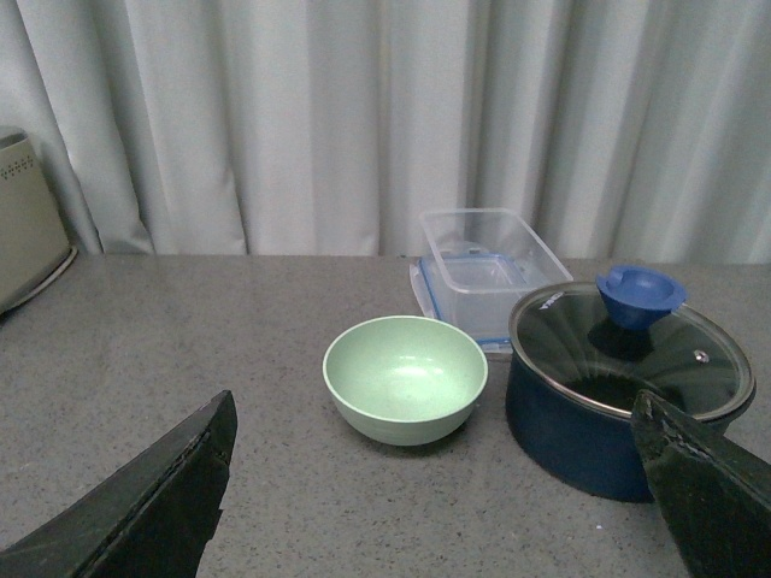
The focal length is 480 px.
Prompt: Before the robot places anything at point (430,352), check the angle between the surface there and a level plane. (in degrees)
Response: 61 degrees.

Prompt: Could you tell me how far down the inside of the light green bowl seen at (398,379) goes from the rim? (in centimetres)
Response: 5.3 centimetres.

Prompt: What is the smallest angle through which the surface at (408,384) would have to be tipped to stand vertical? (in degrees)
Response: 69 degrees.

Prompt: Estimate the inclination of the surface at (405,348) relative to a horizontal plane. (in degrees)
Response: 63 degrees.

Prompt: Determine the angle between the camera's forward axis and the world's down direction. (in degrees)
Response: 60 degrees.

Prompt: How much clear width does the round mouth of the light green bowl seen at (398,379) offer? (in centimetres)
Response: 12.9 centimetres.

